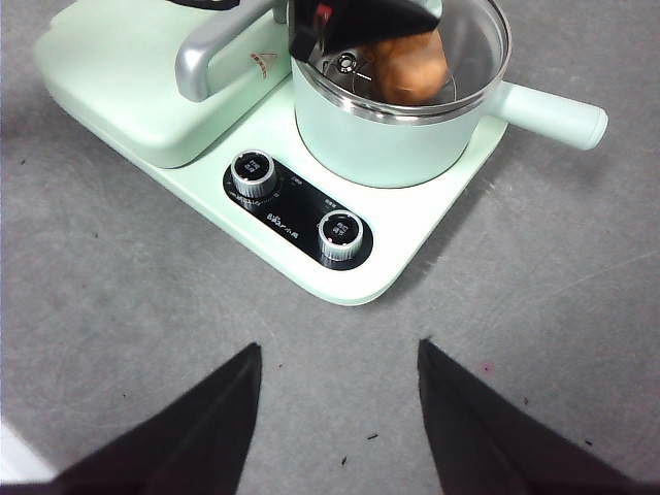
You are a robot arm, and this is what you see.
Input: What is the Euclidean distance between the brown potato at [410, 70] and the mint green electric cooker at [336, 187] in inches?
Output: About 4.1 inches, straight-line.
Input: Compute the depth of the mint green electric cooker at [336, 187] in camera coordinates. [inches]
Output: 14.8 inches from the camera.
